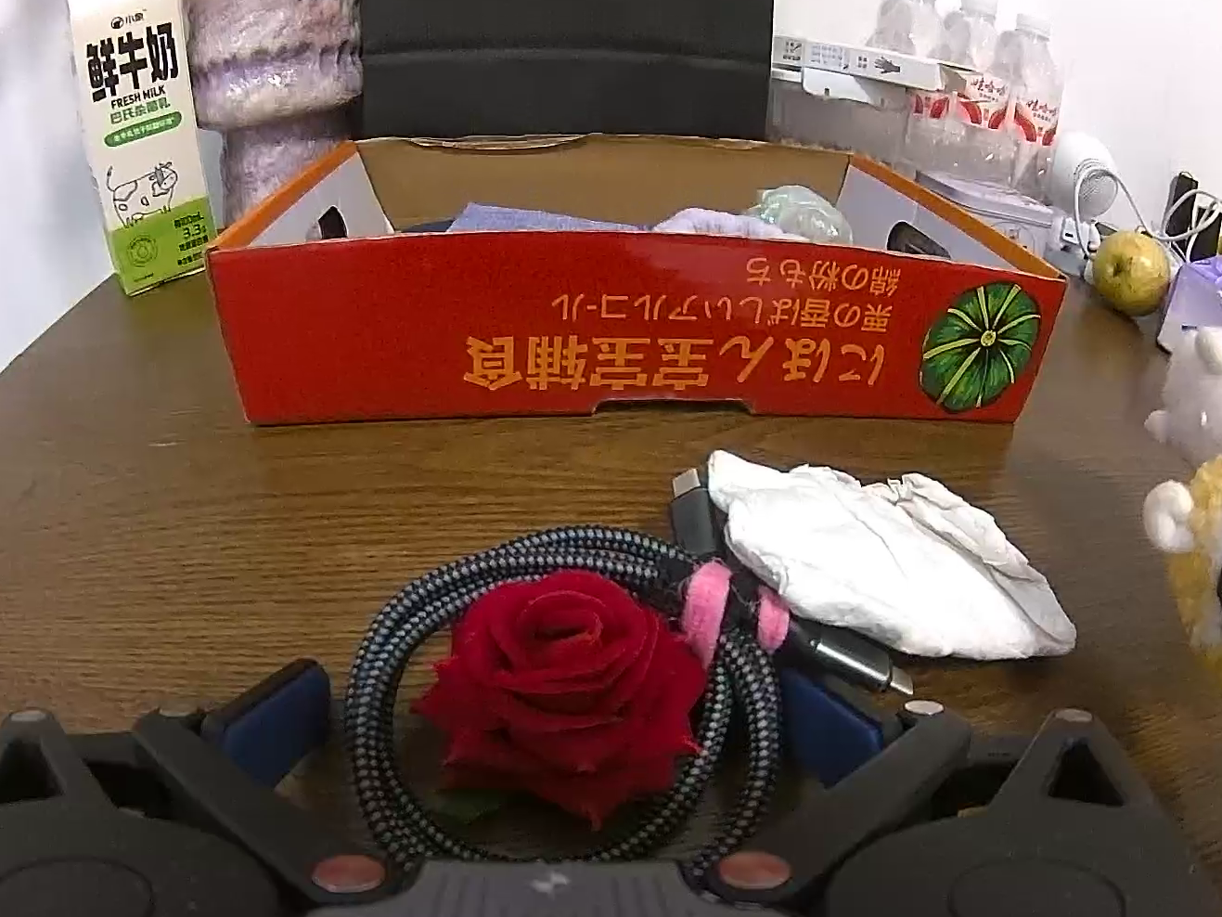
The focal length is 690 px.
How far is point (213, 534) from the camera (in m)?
0.20
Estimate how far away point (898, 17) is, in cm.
40.2
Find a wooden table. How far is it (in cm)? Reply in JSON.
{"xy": [94, 551], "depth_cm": 19.3}
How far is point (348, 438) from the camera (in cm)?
24.1
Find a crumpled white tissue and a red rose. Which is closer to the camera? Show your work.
Crumpled white tissue: at (882, 561), depth ≈ 15.2 cm
Red rose: at (567, 681), depth ≈ 11.7 cm
Compare the depths: 11.7 < 15.2
Closer: red rose
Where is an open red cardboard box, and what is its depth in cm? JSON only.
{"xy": [632, 338], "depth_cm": 22.9}
